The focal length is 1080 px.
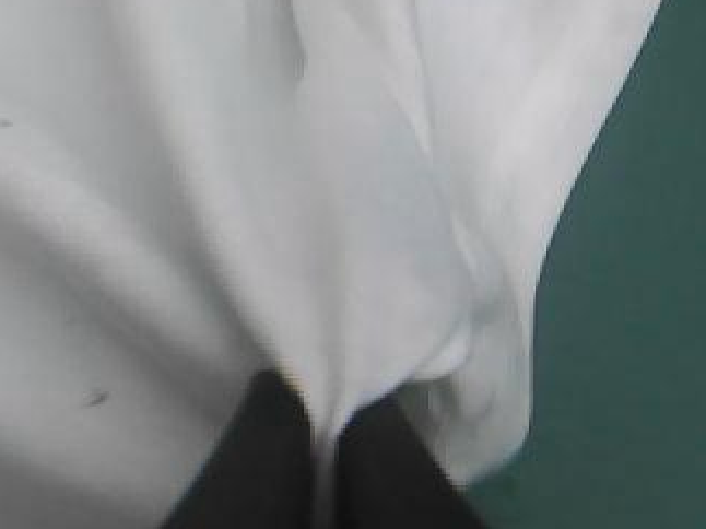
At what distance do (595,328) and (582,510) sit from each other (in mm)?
45

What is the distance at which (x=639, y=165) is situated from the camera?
11.40 inches

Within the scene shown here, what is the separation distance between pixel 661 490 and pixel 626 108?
98mm

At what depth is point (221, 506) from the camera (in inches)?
3.57

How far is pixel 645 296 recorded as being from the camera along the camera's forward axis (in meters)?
0.285

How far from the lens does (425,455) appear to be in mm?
101

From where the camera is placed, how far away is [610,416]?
0.920ft

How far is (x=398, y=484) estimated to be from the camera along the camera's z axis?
0.095 metres

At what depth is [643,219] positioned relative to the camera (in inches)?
11.32

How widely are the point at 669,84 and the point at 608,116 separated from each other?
0.063 feet

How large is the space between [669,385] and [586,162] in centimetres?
6.0

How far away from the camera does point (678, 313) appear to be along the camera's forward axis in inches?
11.19

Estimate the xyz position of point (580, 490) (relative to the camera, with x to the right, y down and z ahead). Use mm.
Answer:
(56, 55, 278)

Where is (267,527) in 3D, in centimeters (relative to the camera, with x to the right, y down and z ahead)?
(-0.7, 2.1, 8.8)
